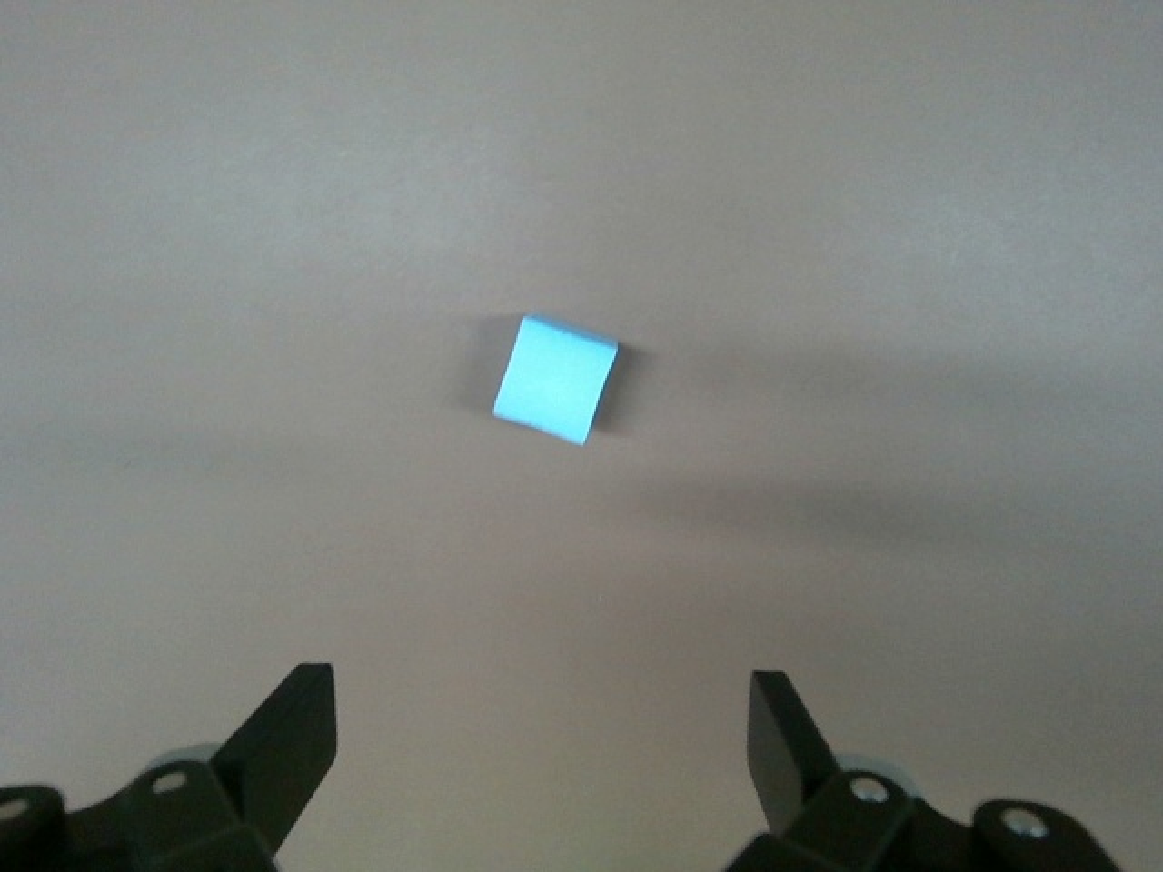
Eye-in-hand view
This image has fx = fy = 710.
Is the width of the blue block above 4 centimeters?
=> Yes
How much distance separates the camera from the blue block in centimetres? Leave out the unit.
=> 42.0
